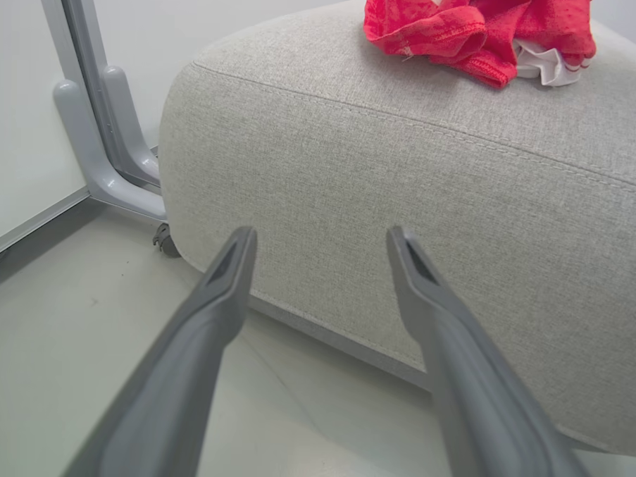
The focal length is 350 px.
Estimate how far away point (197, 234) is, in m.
0.351
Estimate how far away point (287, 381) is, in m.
0.417
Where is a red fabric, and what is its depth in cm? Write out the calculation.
Location: (503, 5)
Edges: (364, 28), (589, 28)
Size in the image = 589 − 364 = 225 px
Physical size ≈ 15.1 cm
Distance = focal length × physical size / size in the image = 350 × 15.1 / 225 = 23.5 cm
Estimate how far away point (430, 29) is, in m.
0.221
